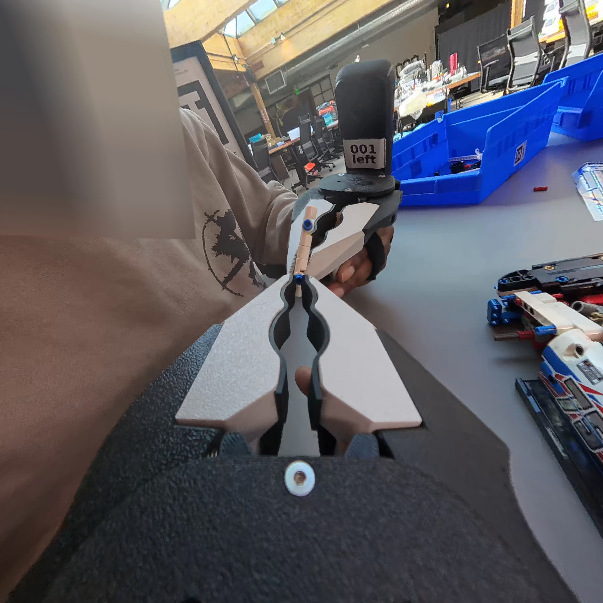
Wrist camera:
Q: Between point <438, 289> and point <562, 111>, what's closest to the camera? Reply in plain English.
A: Comparing point <438, 289> with point <562, 111>, the nearer to the camera is point <438, 289>.
Q: Of point <132, 589> and point <41, 528>, which is a longer way from the camera? Reply in plain English.
A: Checking point <132, 589> against point <41, 528>, the farther from the camera turns out to be point <41, 528>.
Q: Distance of point <288, 155> from the lens? Reply in plain English.
A: Along the camera's viewing axis, point <288, 155> is 487.0 cm out.
Q: Point <337, 436> and point <32, 431>: which one is nearer to the camera? Reply in plain English.
A: Weighing point <337, 436> against point <32, 431> for camera distance, the nearer is point <337, 436>.
